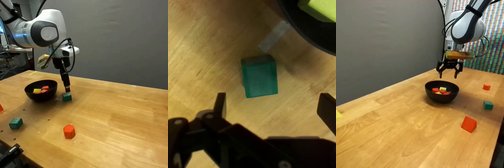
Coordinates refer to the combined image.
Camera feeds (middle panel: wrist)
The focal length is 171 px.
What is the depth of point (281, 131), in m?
0.25
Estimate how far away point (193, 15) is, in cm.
18.3
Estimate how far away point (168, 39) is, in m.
0.19
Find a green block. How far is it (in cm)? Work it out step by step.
Location: (260, 80)
Edge pixels: (257, 56), (262, 96)
Apparent span = √((262 - 257)² + (96 - 56)²) = 40 px
Actual span ≈ 4.7 cm
Distance = focal length × actual span / apparent span = 171 × 4.7 / 40 = 20.1 cm
